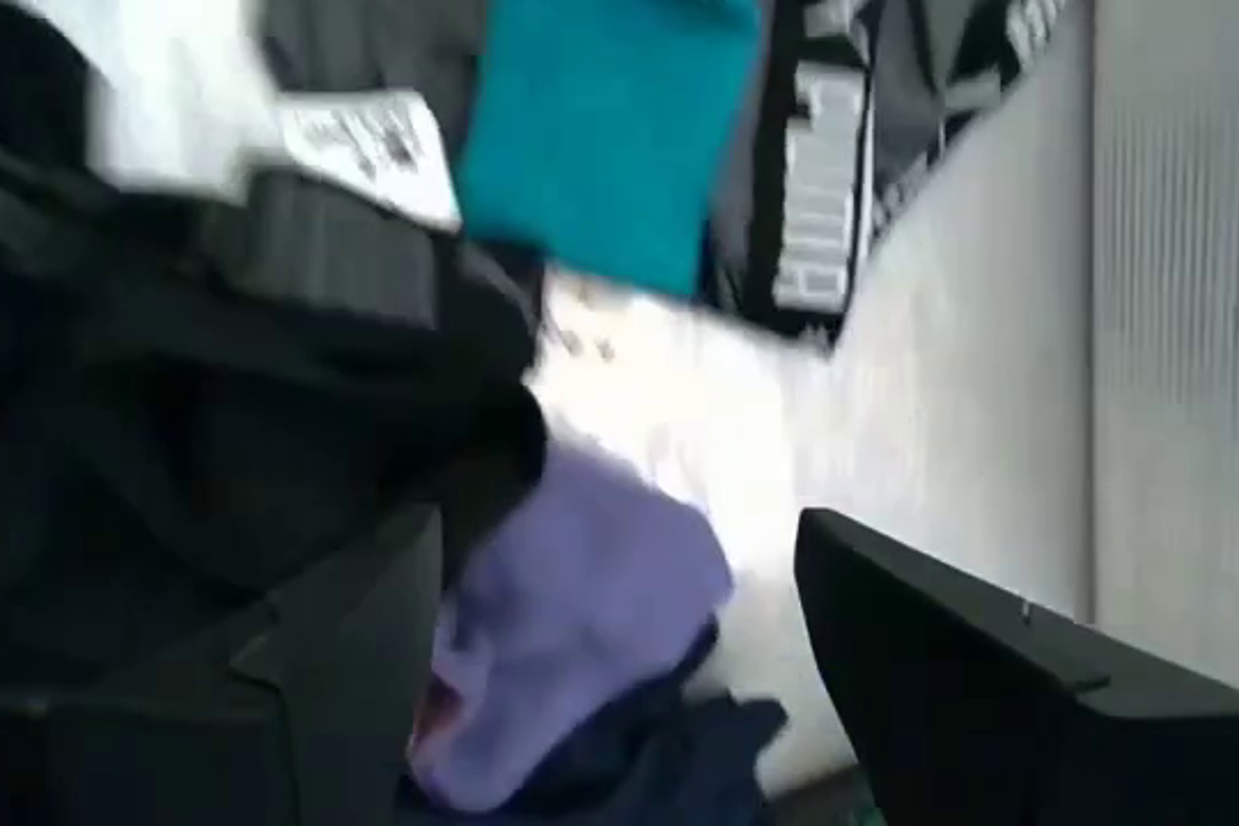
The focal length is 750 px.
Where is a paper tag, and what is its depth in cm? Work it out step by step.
Pixel: (363, 138)
Opposite edges: (284, 97), (449, 172)
Span in pixels = sqrt((449 - 284)^2 + (172 - 97)^2) = 181 px
Real span ≈ 5.3 cm
Depth = focal length * real span / span in pixels = 750 * 5.3 / 181 = 22.0 cm
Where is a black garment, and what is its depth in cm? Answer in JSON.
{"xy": [889, 67], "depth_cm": 23.1}
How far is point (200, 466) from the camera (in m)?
0.174
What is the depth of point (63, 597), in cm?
17.6
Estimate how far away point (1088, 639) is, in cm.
6.4
